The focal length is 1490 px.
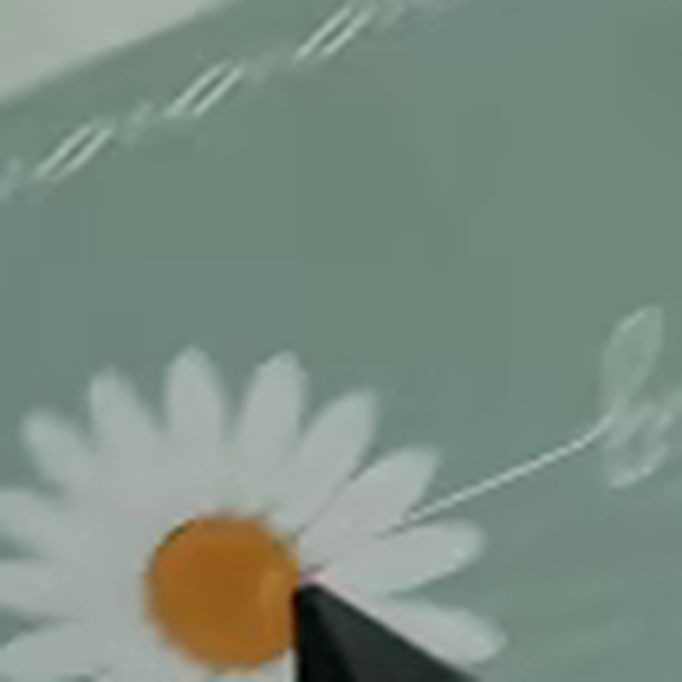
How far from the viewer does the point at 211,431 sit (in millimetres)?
368

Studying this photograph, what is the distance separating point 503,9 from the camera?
37.6cm

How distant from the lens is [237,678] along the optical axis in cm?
36.8

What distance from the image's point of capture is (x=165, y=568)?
36.6 centimetres

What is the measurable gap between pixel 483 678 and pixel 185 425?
0.313ft

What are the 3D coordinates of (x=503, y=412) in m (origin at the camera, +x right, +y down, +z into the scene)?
(0.039, 0.017, 0.374)

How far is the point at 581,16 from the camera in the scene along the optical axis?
37.8 cm

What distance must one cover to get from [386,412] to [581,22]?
106 millimetres

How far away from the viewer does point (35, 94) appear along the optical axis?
369mm

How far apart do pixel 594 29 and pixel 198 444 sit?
5.53 inches

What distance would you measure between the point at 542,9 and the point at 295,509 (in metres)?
0.137

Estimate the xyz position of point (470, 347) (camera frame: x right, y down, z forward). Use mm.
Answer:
(31, 2, 374)

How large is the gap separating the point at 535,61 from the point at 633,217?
0.147 ft

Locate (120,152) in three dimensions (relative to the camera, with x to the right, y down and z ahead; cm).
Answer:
(-5.5, -4.7, 36.8)

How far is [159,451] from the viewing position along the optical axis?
36.6 cm

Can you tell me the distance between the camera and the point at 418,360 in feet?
1.223

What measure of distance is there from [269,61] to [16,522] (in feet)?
0.431

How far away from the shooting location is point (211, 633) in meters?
0.368
